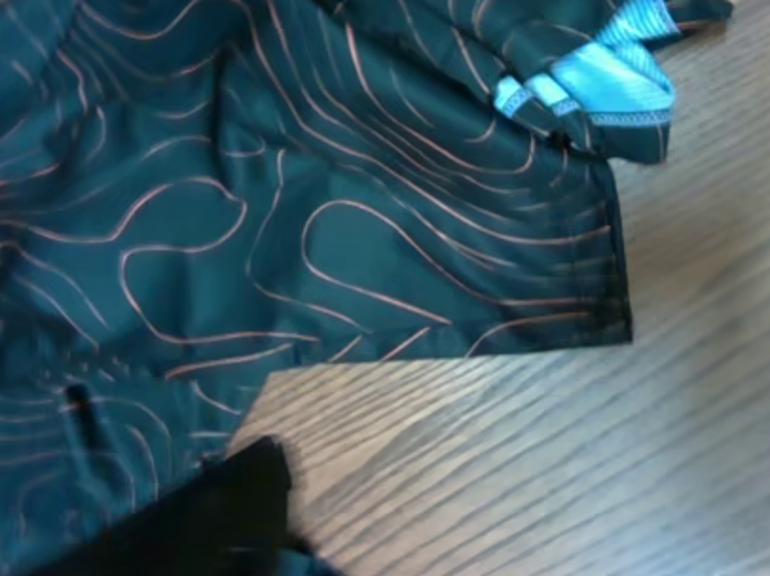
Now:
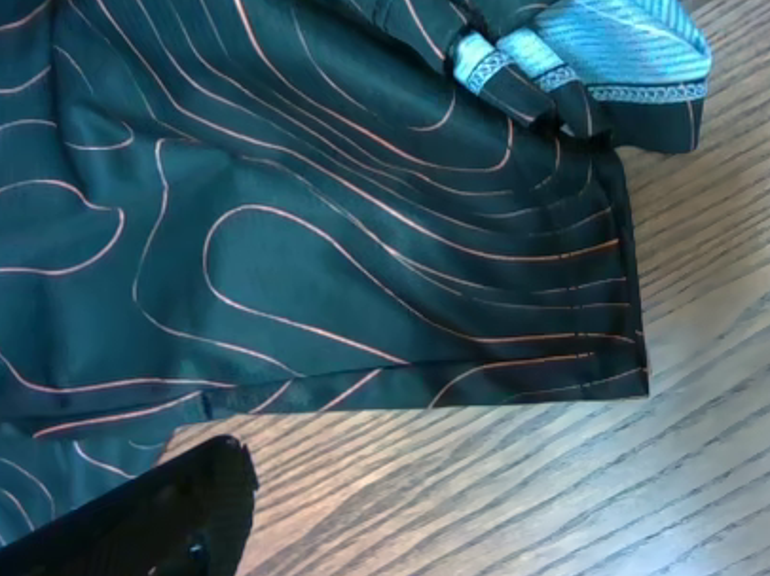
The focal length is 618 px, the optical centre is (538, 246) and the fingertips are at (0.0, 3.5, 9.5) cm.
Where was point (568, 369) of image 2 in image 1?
[572, 323]
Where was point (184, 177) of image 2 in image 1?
[296, 178]
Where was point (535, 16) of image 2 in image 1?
[550, 65]
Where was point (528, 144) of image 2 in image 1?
[545, 154]
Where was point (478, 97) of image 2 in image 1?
[511, 120]
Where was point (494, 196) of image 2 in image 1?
[519, 192]
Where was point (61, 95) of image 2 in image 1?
[221, 118]
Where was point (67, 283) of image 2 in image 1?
[198, 258]
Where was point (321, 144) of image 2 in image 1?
[397, 154]
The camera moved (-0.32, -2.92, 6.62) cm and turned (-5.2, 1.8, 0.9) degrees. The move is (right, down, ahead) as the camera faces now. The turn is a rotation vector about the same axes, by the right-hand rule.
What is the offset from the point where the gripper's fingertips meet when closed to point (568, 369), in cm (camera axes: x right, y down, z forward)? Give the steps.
In image 1: (572, 323)
Lens distortion: small
Corrected for the turn = (572, 323) rotated by (5.2, -1.8, -0.9) degrees = (553, 266)
Disparity in y = 266 - 369 = -103 px
Pixels from centre = 266 - 246 = 20 px
Depth = (focal length · move down - pixels from centre · move ahead) / disparity = (618 · (-2.92) - 20 · 6.62) / (-103) = (-1804.56 - 132.4) / (-103) = -1936.96 / (-103) = 18.8 cm
Right of the camera = (x - centre x) · depth / focal length = (568 - 538) · 18.8 / 618 = 0.9 cm
Down from the camera = (y - centre y) · depth / focal length = (369 - 246) · 18.8 / 618 = 3.7 cm
Offset = (right, down, depth) - fingertips = (0.9, 3.7, 18.8) - (0.0, 3.5, 9.5) = (0.9, 0.2, 9.3) cm
Between the fingers? no
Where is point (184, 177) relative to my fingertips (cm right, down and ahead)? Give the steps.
In image 1: (296, 178)
Lens distortion: small
Corrected for the turn = (296, 178) rotated by (5.2, -1.8, -0.9) degrees = (268, 123)
Disparity in x = 268 - 184 = 84 px
Pixels from centre = 268 - 538 = -270 px
Depth = (focal length · move right - pixels from centre · move ahead) / disparity = (618 · (-0.32) - (-270) · 6.62) / 84 = (-197.76 - (-1787.4)) / 84 = 1589.64 / 84 = 18.9 cm
Right of the camera = (x - centre x) · depth / focal length = (184 - 538) · 18.9 / 618 = -10.8 cm
Down from the camera = (y - centre y) · depth / focal length = (177 - 246) · 18.9 / 618 = -2.1 cm
Offset = (right, down, depth) - fingertips = (-10.8, -2.1, 18.9) - (0.0, 3.5, 9.5) = (-10.8, -5.6, 9.4) cm
Between the fingers? no
